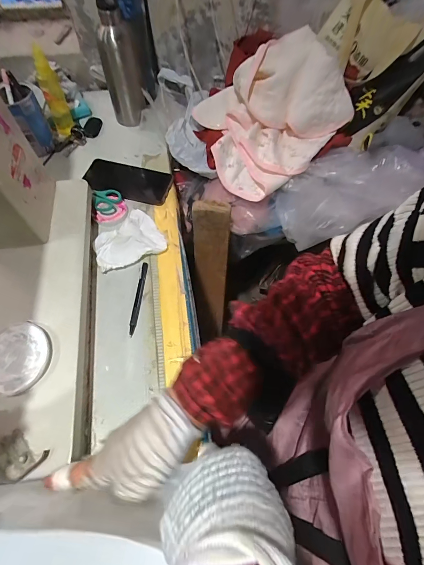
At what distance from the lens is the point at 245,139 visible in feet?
2.12

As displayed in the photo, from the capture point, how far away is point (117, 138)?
65.6 centimetres

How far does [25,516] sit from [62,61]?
0.87 m

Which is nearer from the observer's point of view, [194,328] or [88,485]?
[88,485]

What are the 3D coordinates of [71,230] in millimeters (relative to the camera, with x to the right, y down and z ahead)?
(-217, -80, 467)

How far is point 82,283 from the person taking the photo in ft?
1.41

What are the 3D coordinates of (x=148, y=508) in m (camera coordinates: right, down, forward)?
(-0.059, 0.211, 0.282)

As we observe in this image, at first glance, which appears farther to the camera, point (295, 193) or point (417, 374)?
point (295, 193)

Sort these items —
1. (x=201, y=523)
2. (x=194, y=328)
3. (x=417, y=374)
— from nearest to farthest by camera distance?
1. (x=201, y=523)
2. (x=417, y=374)
3. (x=194, y=328)

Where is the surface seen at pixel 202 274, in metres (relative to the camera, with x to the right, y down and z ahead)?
(-0.025, -0.021, 0.751)

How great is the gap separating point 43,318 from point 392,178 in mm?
675

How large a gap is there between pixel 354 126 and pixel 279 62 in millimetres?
221

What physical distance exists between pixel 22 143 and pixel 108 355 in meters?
0.32

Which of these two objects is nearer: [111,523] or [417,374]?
[417,374]

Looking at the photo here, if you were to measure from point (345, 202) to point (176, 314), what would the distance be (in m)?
0.41

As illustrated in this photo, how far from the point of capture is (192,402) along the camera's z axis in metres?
0.27

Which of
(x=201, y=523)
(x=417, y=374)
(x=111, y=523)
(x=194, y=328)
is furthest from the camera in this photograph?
(x=194, y=328)

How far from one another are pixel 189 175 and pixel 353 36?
1.540ft

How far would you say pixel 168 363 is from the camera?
0.43m

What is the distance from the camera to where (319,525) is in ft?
1.12

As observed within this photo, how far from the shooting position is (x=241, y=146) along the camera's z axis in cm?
65.2

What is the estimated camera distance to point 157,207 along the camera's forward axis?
563 mm

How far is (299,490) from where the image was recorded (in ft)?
1.27
